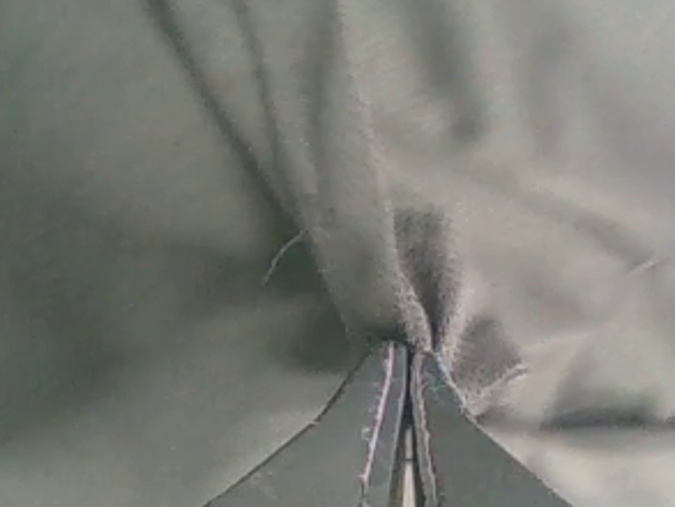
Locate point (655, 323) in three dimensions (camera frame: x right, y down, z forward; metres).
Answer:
(0.078, 0.017, 0.216)

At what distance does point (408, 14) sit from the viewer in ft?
0.51

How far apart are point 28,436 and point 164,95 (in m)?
0.07

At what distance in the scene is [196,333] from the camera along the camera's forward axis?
166 millimetres

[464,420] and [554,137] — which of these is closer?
[464,420]

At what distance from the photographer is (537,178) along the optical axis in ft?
0.59

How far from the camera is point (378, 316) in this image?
16.4 cm

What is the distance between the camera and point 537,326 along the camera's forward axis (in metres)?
0.20

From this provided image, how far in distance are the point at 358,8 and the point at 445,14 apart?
16mm

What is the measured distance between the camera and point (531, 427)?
0.713 ft

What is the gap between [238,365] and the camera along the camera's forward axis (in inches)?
6.68

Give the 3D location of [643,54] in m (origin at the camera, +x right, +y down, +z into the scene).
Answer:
(0.062, -0.041, 0.180)

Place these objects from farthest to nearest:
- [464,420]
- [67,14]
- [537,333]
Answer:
1. [537,333]
2. [67,14]
3. [464,420]

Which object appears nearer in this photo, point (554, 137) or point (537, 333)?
point (554, 137)

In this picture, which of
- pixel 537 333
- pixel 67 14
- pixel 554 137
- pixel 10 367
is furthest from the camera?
pixel 537 333

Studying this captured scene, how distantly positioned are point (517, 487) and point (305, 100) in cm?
8.0

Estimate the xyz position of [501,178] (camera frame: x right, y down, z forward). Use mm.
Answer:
(32, -15, 176)

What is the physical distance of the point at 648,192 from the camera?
0.20m

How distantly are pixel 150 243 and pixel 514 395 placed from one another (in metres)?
0.10

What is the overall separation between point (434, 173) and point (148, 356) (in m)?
0.06

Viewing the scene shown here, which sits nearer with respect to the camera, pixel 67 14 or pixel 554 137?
pixel 67 14

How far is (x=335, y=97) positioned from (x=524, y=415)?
0.339ft

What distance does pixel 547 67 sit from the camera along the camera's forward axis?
17.0 centimetres
